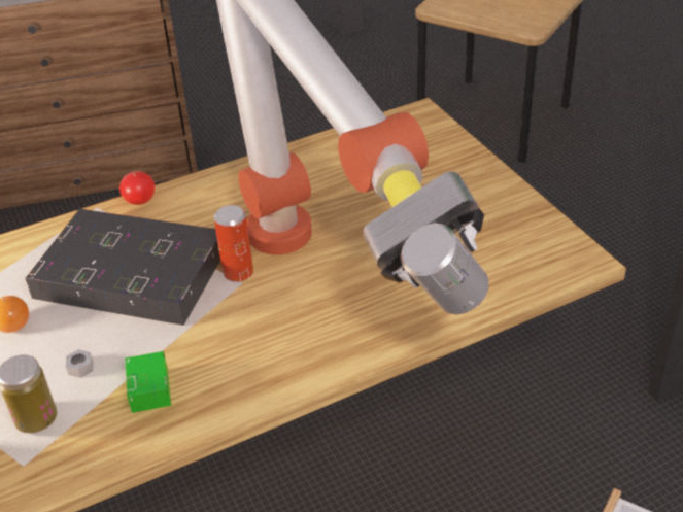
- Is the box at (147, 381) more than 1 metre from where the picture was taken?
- Yes
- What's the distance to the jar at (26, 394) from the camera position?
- ~1.36 metres
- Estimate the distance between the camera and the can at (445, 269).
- ~1.14 metres
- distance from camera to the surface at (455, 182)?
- ~1.23 metres
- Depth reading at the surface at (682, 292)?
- ~2.13 metres
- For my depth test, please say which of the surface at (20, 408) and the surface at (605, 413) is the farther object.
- The surface at (605, 413)
